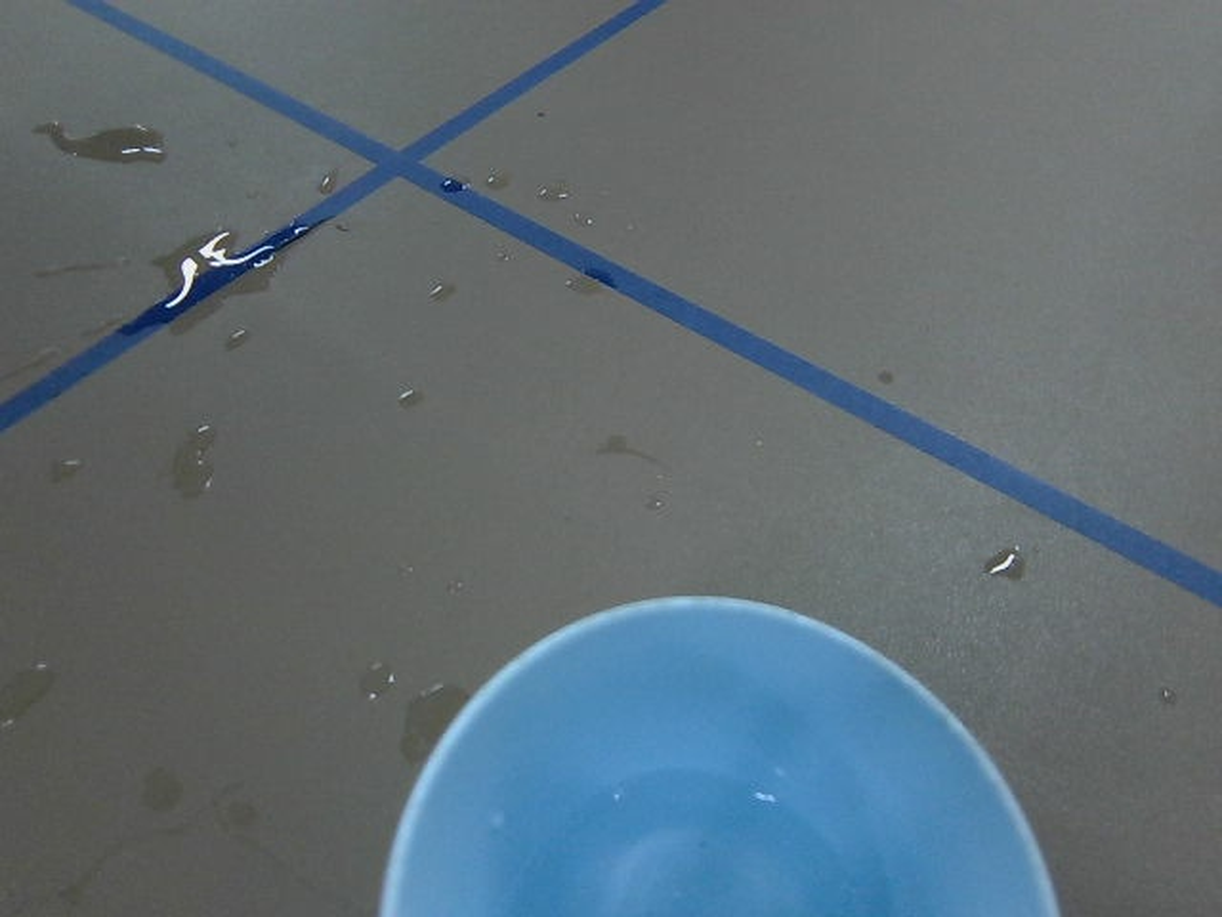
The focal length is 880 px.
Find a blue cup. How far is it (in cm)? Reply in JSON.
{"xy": [680, 755], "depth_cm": 17.7}
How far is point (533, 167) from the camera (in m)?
0.322
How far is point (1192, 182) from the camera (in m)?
0.315
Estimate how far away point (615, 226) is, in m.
0.302
